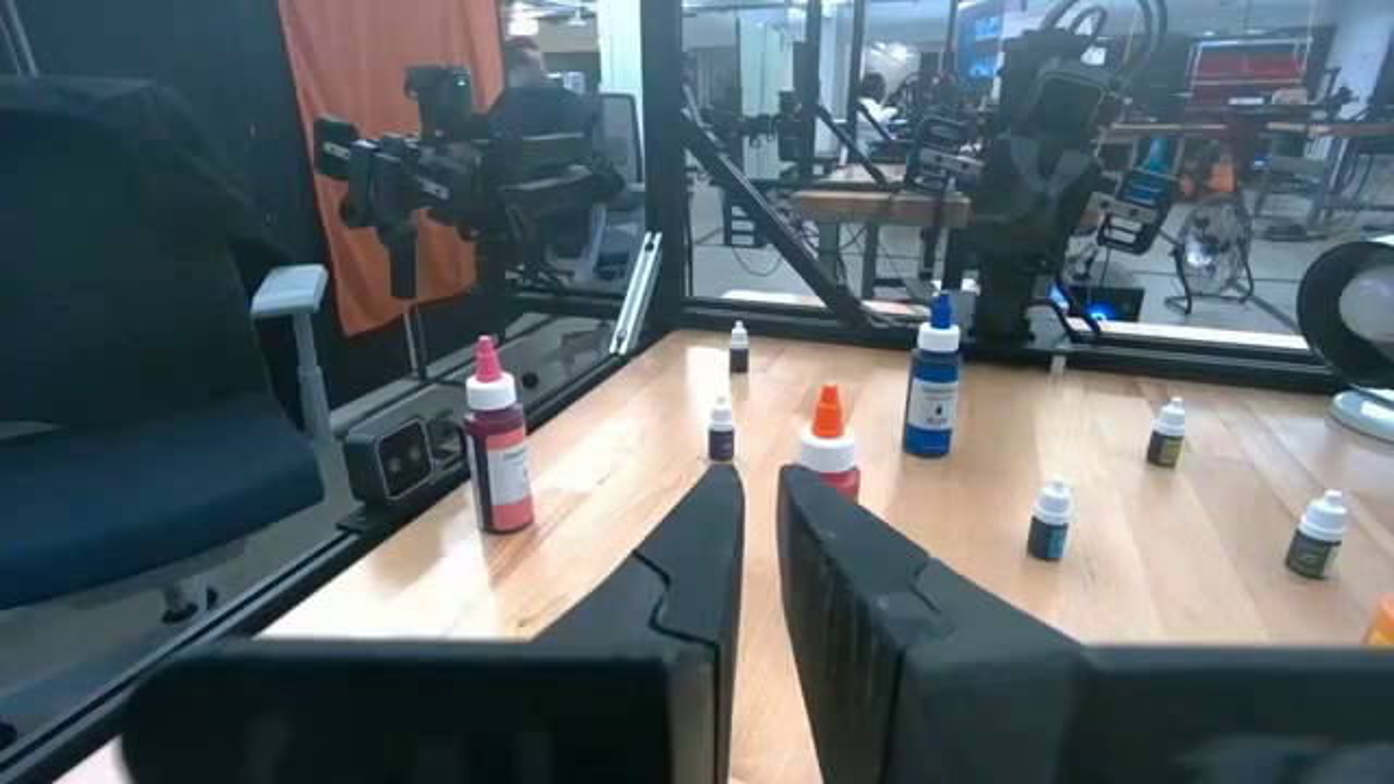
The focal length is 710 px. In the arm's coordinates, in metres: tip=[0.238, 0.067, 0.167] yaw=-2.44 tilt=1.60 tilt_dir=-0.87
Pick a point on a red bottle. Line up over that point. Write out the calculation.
Red bottle: pixel (499, 443)
Spot straight below the gripper: below the picture
Gap right in the picture ≈ -0.126 m
Gap up in the picture ≈ 0.277 m
Picture right, in the arm's axes = (cos(yaw), sin(yaw)) = (cos(-2.44), sin(-2.44)) = (-0.764, -0.645)
Picture up, in the arm's axes = (-sin(yaw), cos(yaw)) = (0.645, -0.764)
Move = gap right × picture right + gap up × picture up = -0.126 × (-0.764, -0.645) + 0.277 × (0.645, -0.764) = (0.275, -0.130) m
Target = tip + move = (0.238, 0.067) + (0.275, -0.130) = (0.513, -0.063) m
Length of the move = √(0.275² + (-0.130)²) = 0.304 m
Lined up already (within 0.02 m)? 0.304 ≥ 0.02, so no
